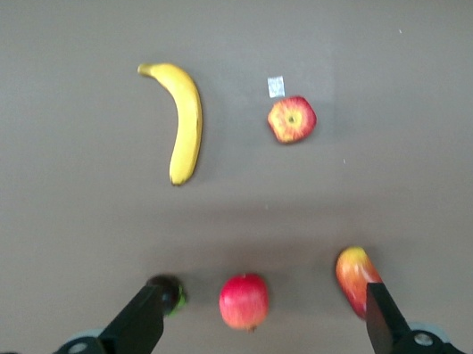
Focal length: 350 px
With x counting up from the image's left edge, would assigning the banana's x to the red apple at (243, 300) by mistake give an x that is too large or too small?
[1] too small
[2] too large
[1]
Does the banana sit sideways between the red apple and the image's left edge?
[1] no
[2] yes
[2]
